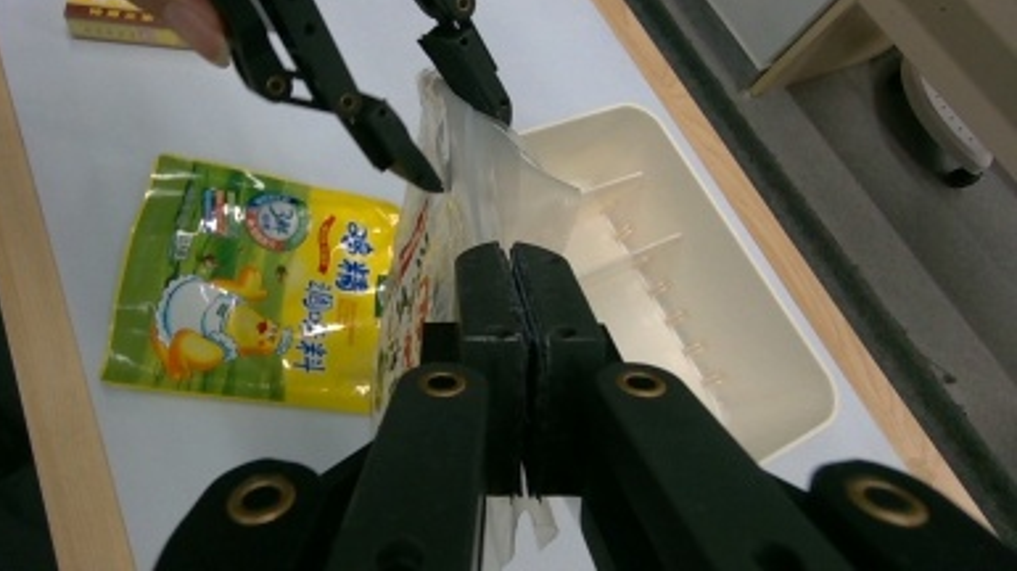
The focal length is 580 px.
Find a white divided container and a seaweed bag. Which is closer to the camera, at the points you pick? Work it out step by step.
White divided container: pixel (685, 300), depth ≈ 41.5 cm
Seaweed bag: pixel (249, 305), depth ≈ 34.5 cm
Compare the depths: 34.5 < 41.5
Closer to the camera: seaweed bag
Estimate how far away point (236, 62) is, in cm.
16.4
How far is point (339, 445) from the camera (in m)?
0.341
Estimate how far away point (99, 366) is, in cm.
32.7
